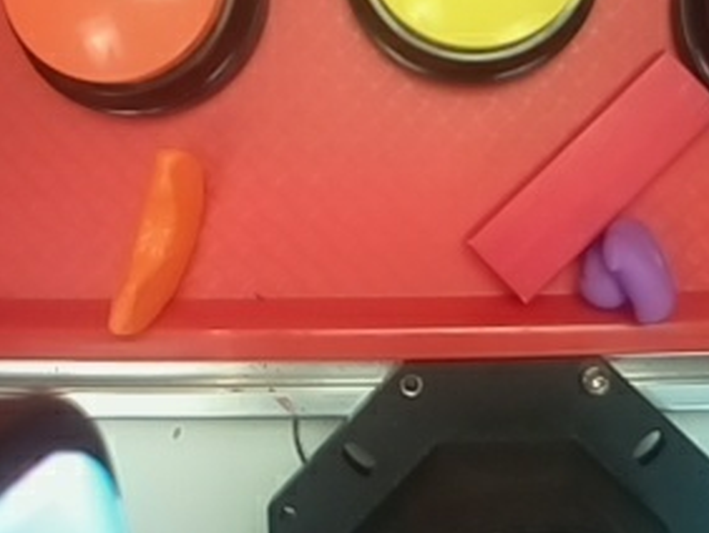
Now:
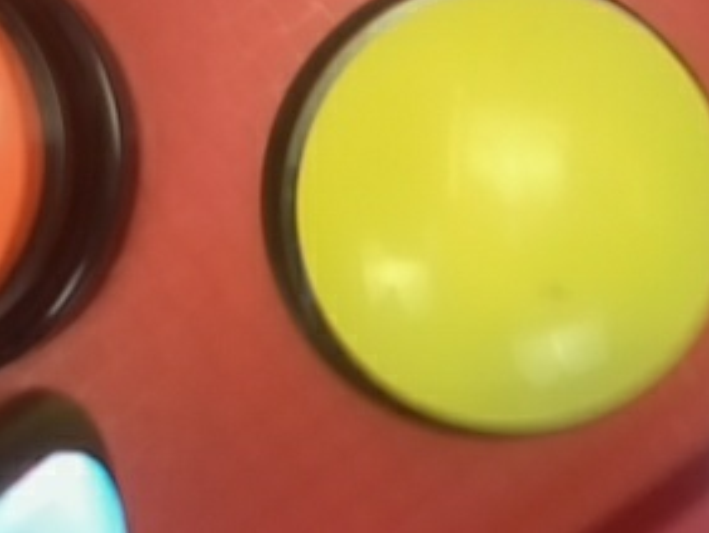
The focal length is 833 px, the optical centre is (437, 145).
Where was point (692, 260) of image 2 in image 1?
out of view
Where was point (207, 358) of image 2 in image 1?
[323, 75]
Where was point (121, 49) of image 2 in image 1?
out of view
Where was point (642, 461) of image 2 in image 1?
[584, 101]
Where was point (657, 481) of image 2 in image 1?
[595, 111]
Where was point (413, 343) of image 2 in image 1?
[433, 9]
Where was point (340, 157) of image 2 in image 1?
out of view
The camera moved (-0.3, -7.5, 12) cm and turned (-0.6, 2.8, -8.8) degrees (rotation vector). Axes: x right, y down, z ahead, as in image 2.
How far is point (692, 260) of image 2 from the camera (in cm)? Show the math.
Same point in image 1: out of view, so can't triangulate
Depth ~ 13.4 cm
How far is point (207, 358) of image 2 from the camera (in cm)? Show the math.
Same point in image 1: (323, 75)
Lens distortion: small
Corrected for the turn = (323, 75) rotated by (0.6, -2.8, 8.8) degrees = (294, 46)
Shift in y = 46 - 358 = -312 px
Pixels from centre = 46 - 145 = -99 px
Depth = (focal length * move down - pixels from centre * move ahead) / shift = (833 * (-7.5) - (-99) * 12) / (-312) = (-6247.5 - (-1188)) / (-312) = -5059.5 / (-312) = 16.2 cm
